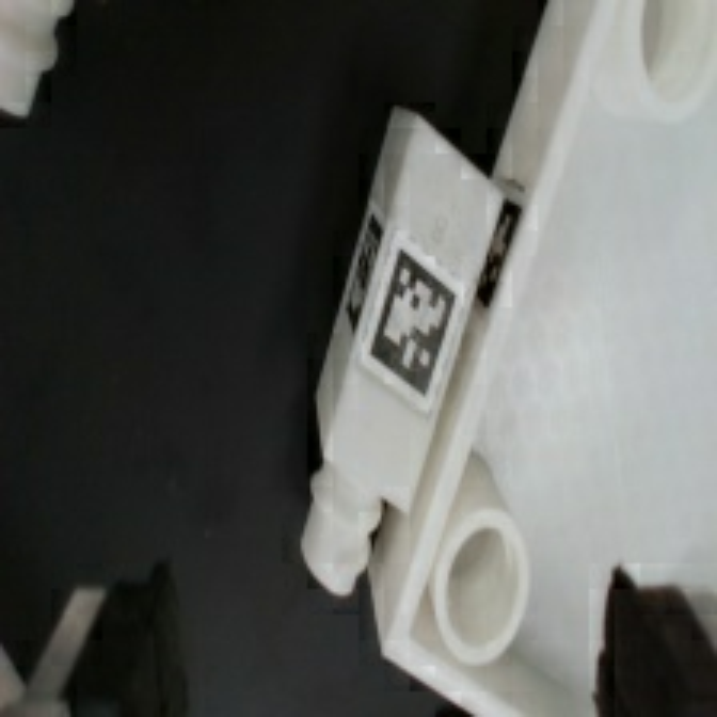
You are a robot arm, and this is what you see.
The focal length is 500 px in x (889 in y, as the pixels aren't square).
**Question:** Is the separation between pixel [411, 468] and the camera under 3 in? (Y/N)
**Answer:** N

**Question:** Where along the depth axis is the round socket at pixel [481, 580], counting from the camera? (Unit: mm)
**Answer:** ~180 mm

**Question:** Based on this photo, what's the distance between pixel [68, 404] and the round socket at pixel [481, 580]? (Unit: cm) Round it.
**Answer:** ~14 cm

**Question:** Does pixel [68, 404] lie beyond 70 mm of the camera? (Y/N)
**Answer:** Y

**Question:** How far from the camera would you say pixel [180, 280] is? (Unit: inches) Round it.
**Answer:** ~6 in

